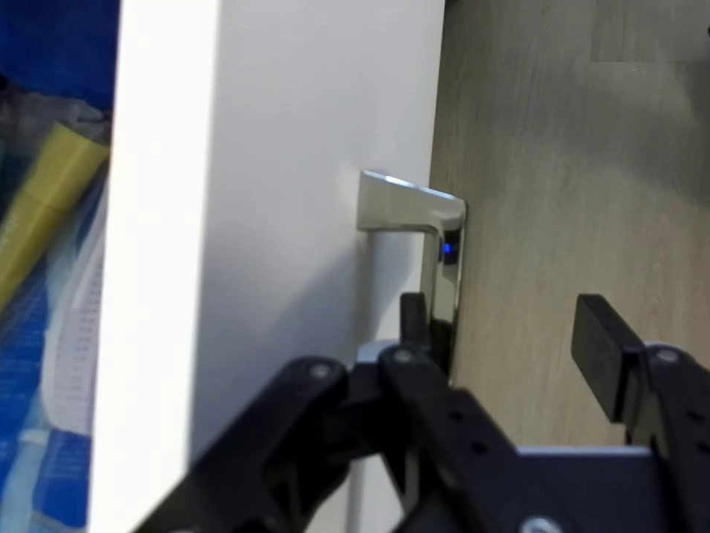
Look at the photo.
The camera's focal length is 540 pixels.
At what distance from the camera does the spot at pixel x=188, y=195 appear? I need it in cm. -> Roughly 10.9 cm.
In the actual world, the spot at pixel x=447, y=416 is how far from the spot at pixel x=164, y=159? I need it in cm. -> Around 7.3 cm.
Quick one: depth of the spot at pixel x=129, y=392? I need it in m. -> Maybe 0.111 m.
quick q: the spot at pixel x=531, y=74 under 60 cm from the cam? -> No.
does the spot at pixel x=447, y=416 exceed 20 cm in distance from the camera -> No.
